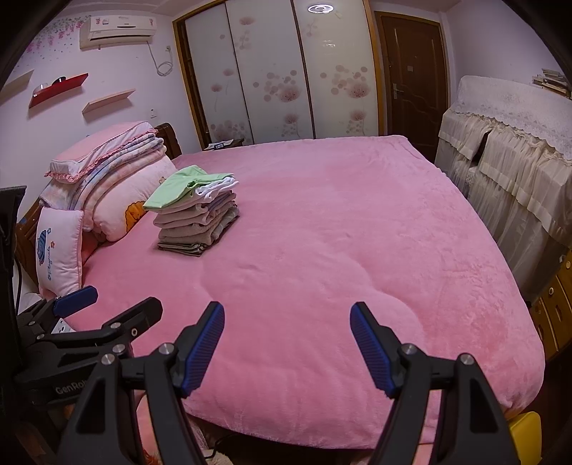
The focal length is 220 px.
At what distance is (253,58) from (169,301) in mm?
2482

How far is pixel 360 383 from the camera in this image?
0.295 meters

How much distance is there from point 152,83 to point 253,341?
252.6 centimetres

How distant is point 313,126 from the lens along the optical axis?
2.124 meters

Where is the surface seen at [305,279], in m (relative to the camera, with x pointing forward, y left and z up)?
(0.500, -0.045, -0.082)

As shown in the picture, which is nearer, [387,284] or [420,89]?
[387,284]

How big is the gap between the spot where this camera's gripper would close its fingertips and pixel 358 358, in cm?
28.9

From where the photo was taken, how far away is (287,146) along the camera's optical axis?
153.2 cm

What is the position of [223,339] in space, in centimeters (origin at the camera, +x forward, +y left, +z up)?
(40.7, 13.0, -19.6)

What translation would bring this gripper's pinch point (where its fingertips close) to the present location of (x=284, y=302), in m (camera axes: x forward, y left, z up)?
(0.330, 0.006, -0.089)

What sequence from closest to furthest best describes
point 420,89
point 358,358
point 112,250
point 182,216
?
1. point 358,358
2. point 182,216
3. point 112,250
4. point 420,89

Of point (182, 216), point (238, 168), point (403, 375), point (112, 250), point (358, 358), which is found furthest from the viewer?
point (238, 168)

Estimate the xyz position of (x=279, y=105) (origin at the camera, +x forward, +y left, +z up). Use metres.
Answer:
(2.042, 0.081, 1.522)

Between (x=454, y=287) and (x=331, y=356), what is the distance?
321mm

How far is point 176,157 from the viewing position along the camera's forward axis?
186.5 cm

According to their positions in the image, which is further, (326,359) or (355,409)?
(326,359)

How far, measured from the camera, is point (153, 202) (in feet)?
2.001

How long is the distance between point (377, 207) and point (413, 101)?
2.671 metres

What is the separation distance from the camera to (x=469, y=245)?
470 mm

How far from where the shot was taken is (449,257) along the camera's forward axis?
45.2 cm

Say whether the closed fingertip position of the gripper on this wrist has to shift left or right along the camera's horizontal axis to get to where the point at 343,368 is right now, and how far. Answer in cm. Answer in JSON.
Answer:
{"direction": "right", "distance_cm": 9.7}

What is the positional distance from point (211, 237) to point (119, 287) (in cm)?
38.2

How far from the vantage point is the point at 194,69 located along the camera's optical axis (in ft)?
6.104

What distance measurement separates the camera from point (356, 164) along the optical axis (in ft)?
3.431

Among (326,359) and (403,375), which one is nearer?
(403,375)

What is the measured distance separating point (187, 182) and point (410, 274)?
726 millimetres

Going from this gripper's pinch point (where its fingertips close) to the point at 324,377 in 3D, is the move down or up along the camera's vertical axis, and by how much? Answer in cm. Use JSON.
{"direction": "down", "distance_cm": 18.9}
